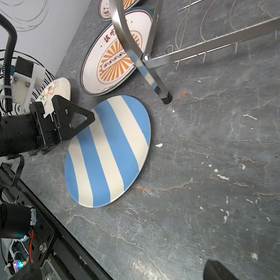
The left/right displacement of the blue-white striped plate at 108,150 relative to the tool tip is 1.9 cm left.
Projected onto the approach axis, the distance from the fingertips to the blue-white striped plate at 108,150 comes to 25.7 cm.
